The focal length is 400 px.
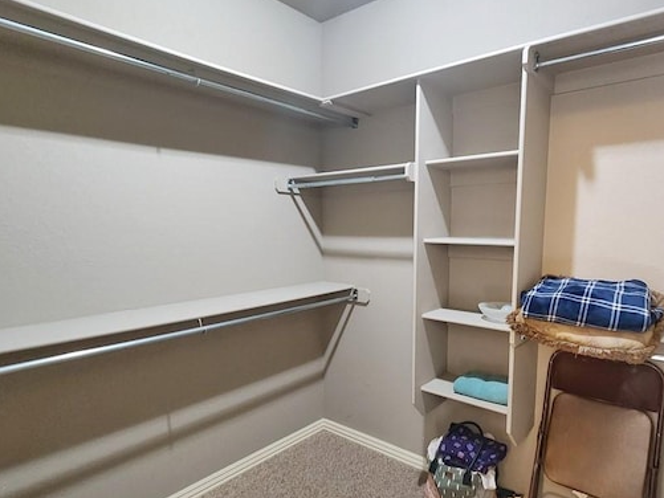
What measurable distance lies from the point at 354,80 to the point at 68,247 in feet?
5.67

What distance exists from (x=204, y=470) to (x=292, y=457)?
517 millimetres

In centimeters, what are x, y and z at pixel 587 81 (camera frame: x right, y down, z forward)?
(107, -70, 163)

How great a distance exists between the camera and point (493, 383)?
67.6 inches

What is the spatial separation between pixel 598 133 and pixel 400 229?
3.44 ft

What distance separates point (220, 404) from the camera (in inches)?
85.9

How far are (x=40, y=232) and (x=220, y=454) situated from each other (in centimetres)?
142

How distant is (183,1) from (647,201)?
2208 millimetres

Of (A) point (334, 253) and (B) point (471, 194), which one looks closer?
(B) point (471, 194)

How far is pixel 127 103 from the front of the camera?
72.4 inches

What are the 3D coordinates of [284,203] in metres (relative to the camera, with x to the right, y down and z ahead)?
(-0.28, -0.27, 2.47)

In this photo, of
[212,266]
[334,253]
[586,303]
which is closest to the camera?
[586,303]

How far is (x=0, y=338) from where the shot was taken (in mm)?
1427

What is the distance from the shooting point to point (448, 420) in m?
2.15

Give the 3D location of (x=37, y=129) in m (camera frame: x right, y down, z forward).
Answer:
(-1.10, -0.45, 1.61)

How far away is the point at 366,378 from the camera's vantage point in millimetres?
2498

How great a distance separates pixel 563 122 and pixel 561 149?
0.37 feet

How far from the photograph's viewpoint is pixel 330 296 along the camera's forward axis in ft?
8.19

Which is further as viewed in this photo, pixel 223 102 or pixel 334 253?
pixel 334 253

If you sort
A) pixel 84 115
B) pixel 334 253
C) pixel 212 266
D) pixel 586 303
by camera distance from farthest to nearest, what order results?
pixel 334 253
pixel 212 266
pixel 84 115
pixel 586 303

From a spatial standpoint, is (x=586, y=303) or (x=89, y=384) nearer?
(x=586, y=303)

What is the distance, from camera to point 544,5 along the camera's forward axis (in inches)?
67.7

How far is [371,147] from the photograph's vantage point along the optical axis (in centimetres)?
241
